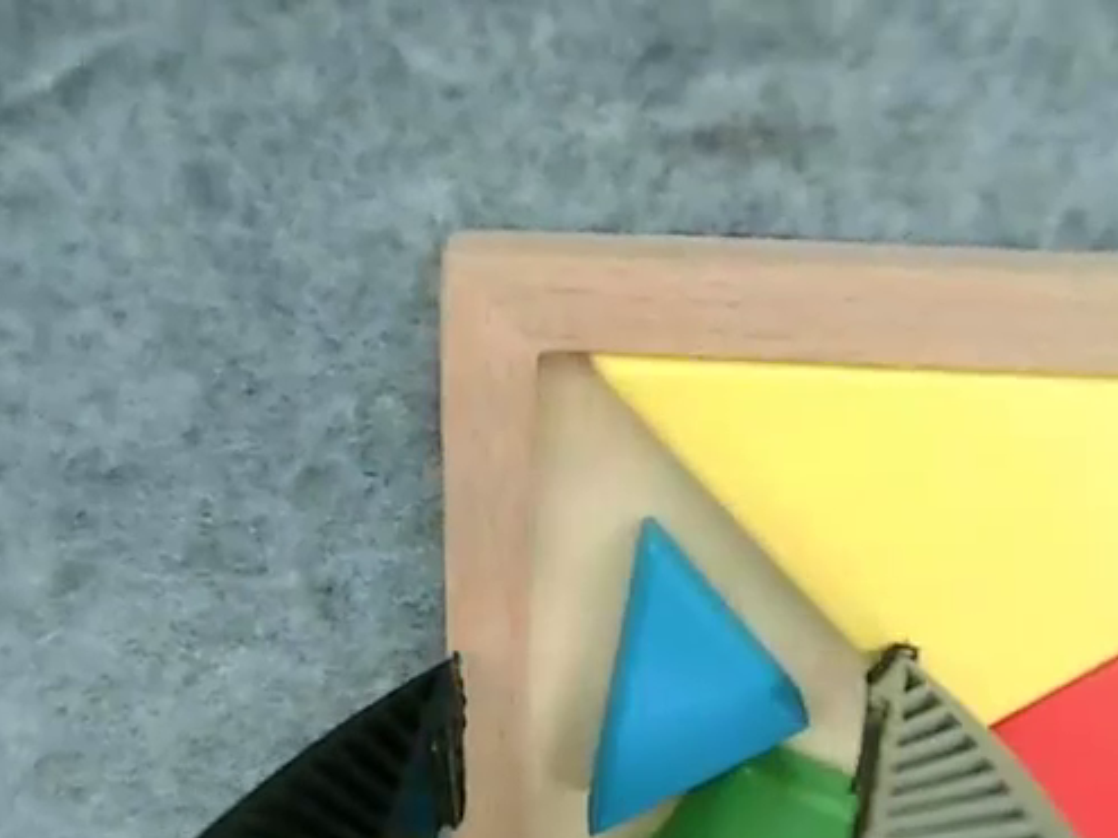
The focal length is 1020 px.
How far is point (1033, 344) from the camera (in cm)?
10.1
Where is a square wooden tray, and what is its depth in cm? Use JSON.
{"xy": [554, 473], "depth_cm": 11.7}
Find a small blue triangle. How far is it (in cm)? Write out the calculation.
Position in the image: (701, 699)
Opposite edges: (612, 674), (805, 711)
Size in the image = sqrt((805 - 612)^2 + (711 - 674)^2) = 197 px
True size: about 2.4 cm
Depth = focal length * true size / size in the image = 1020 * 2.4 / 197 = 12.4 cm
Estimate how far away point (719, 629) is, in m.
0.121
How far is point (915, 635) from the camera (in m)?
0.119
